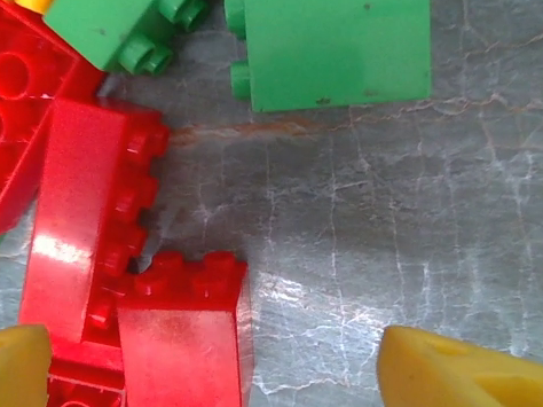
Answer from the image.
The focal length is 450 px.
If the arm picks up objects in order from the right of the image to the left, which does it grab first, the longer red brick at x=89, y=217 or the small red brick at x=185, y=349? the small red brick
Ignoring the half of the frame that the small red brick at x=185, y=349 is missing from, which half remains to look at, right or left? left
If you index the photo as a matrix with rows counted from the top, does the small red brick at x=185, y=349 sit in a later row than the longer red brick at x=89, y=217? yes
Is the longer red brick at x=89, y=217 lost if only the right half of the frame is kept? yes
